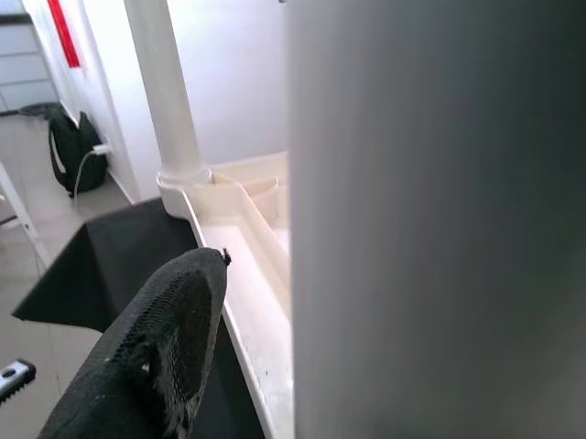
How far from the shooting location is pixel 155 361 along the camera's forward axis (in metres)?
0.064

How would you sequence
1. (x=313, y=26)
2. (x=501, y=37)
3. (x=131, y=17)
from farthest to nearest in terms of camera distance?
1. (x=131, y=17)
2. (x=313, y=26)
3. (x=501, y=37)

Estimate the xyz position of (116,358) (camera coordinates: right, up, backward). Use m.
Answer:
(-0.030, -0.023, -0.061)

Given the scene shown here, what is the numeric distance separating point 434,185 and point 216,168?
0.314 metres

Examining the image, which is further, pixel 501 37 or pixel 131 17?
pixel 131 17

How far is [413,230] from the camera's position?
0.061 metres

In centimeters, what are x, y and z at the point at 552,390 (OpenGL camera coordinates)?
(4.1, -2.7, -5.9)

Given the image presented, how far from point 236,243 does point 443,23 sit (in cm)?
27.5

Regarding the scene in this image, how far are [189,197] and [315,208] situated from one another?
0.273 metres

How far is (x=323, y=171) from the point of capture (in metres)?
0.074

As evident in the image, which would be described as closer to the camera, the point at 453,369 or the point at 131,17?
the point at 453,369

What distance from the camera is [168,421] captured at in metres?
0.065

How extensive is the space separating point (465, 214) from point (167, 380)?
0.057 m

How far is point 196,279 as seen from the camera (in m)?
0.083

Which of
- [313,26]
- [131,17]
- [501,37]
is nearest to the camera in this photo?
[501,37]

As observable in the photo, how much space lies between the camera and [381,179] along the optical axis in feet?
0.204

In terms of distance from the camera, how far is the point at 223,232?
32.5 centimetres

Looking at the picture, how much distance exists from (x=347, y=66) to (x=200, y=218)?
0.292 metres

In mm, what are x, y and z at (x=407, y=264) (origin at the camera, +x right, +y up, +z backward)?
(20, -8, -64)

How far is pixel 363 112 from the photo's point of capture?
6.1cm

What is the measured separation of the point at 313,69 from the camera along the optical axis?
73mm
